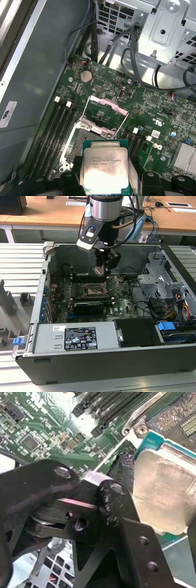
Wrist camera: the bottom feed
depth at the cpu @ [171, 480]	0.14 m
excess range of the surface at [177, 428] relative to the surface at [155, 501]	0.10 m
the surface at [39, 539] depth (from camera)	0.10 m
the surface at [112, 505] observed depth	0.10 m
the surface at [168, 444] camera distance	0.13 m
depth of the surface at [49, 517]	0.10 m
camera range to the surface at [106, 409]	0.25 m
Euclidean distance the surface at [177, 428] to the cpu @ [171, 480]	0.12 m
